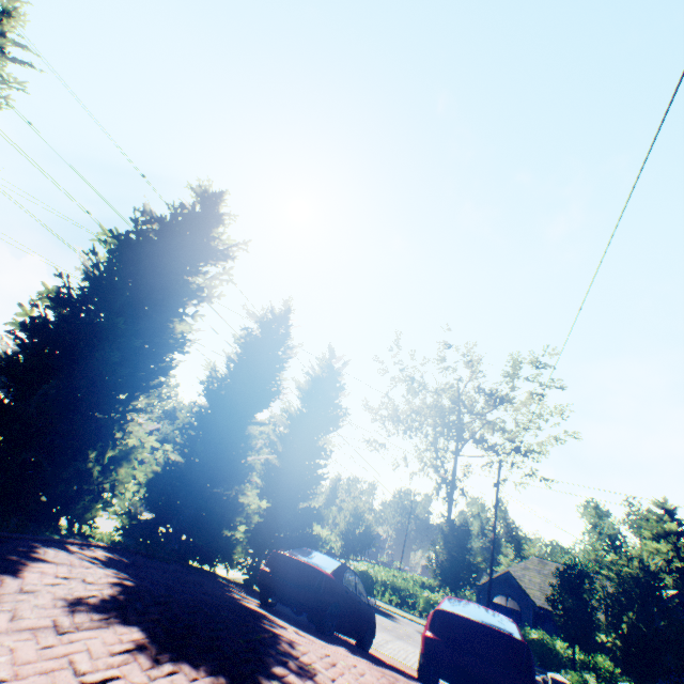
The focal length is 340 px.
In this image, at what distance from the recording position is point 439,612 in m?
6.36

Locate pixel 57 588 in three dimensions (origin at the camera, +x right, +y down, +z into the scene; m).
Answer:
(-3.33, 2.88, 4.00)

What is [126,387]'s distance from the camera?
8875 mm

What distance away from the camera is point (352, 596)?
29.1 feet

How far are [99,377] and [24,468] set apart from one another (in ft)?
7.35

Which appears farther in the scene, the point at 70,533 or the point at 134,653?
the point at 70,533

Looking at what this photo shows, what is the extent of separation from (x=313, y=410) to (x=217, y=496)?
668cm

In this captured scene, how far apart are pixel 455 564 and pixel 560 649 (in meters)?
7.76

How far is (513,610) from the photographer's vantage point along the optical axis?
30594mm

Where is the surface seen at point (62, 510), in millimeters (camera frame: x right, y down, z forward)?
(-5465, 3292, 6688)

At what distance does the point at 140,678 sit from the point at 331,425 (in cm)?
1585

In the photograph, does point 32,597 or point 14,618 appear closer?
point 14,618

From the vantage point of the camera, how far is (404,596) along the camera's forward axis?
26562 millimetres

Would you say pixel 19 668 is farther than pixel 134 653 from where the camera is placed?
No

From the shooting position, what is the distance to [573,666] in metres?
19.8

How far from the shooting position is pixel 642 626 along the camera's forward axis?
1311 cm

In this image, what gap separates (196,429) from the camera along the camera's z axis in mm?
12078

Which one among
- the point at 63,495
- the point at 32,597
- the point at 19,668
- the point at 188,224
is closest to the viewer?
the point at 19,668

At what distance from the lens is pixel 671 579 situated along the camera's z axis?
51281mm

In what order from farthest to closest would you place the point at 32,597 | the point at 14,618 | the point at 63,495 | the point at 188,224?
1. the point at 188,224
2. the point at 63,495
3. the point at 32,597
4. the point at 14,618

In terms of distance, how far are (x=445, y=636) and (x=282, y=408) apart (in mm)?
13869

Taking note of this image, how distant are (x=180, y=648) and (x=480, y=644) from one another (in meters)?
5.08

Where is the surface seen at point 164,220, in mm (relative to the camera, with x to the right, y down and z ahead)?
(-5175, -3527, 9945)
